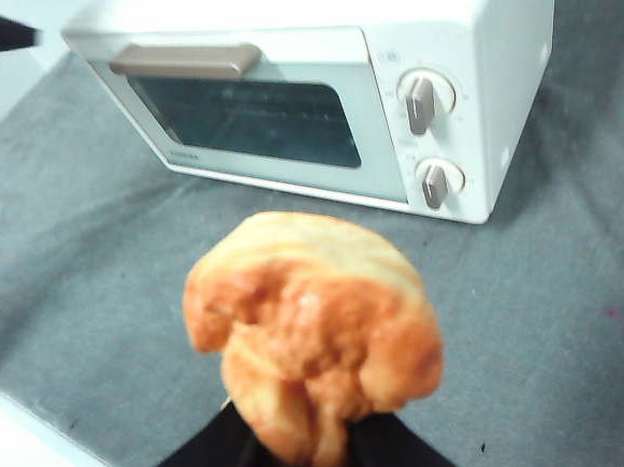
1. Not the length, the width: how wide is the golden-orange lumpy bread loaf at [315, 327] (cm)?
4.3
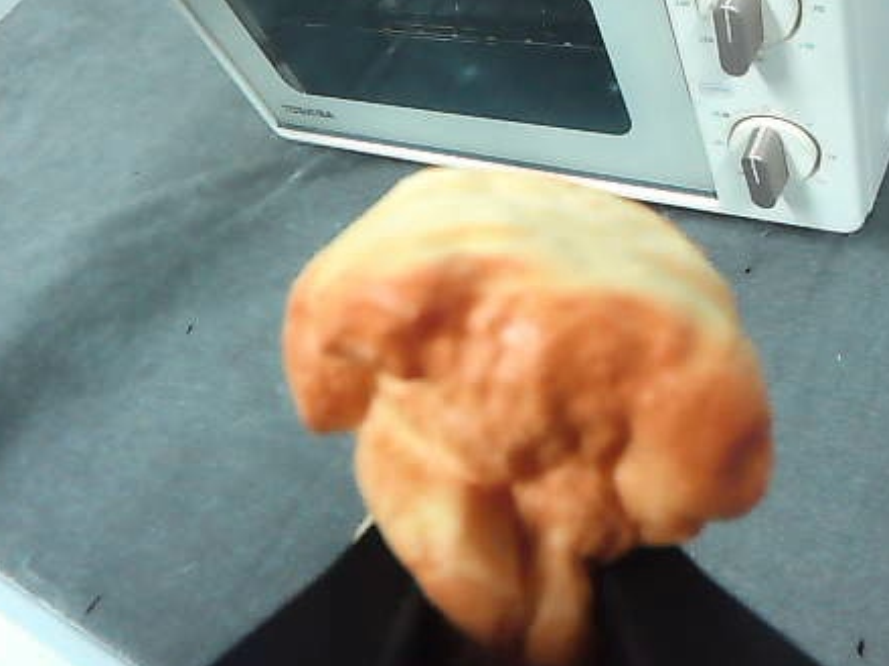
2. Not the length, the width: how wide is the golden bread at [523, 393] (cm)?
4.3
